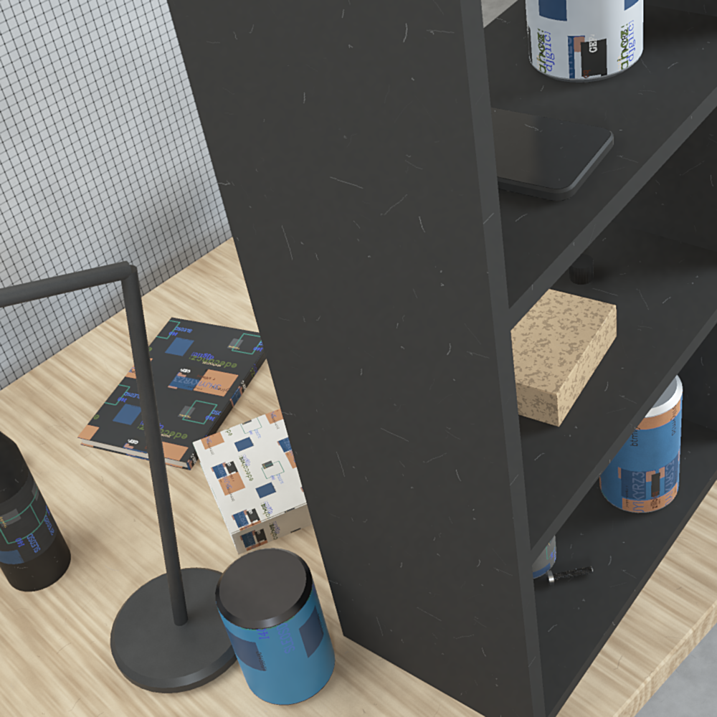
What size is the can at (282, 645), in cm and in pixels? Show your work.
Physical span: about 12.6 cm
Opposite edges: (251, 551), (301, 701)
Span in the image = sqrt((301 - 251)^2 + (701 - 551)^2) = 158 px
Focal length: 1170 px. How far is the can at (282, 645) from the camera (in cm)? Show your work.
Depth = focal length * physical span / span in the image = 1170 * 12.6 / 158 = 93.3 cm
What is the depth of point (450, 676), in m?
0.881
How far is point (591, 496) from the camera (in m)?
1.010
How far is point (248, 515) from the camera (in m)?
1.035
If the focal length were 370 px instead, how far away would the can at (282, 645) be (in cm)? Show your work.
Depth = focal length * physical span / span in the image = 370 * 12.6 / 158 = 29.5 cm
